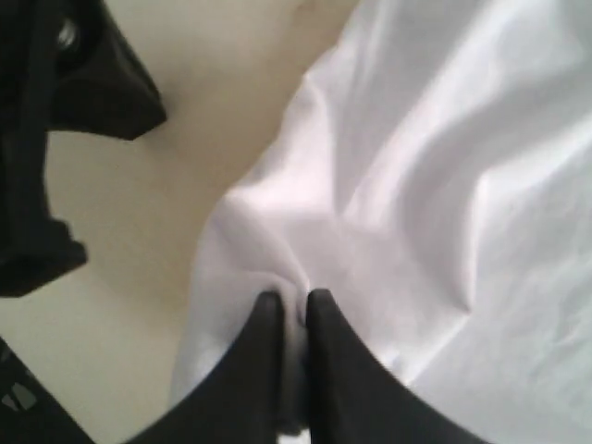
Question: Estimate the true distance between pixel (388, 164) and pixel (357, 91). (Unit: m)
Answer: About 0.031 metres

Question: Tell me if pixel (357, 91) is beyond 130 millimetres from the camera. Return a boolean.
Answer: True

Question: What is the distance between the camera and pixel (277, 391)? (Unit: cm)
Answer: About 7.3 centimetres

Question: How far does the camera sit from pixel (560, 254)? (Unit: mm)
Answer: About 164 millimetres

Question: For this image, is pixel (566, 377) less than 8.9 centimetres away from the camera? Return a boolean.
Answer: False

